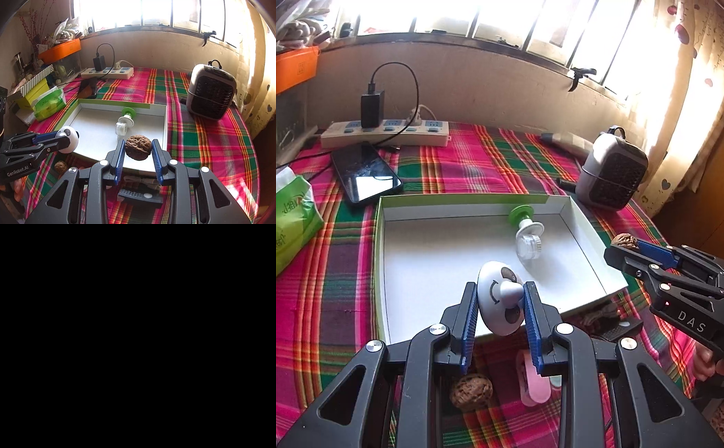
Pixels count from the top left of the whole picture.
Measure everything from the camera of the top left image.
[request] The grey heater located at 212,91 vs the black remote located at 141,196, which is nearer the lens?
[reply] Pretty sure it's the black remote.
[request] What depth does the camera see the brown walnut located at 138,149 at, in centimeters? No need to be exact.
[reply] Somewhere near 10 centimeters.
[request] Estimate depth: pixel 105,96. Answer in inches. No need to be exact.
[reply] I'd estimate 13 inches.
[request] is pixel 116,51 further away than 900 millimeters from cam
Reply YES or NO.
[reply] NO
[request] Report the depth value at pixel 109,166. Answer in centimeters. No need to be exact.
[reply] Estimated at 7 centimeters.
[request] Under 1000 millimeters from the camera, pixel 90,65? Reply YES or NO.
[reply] YES
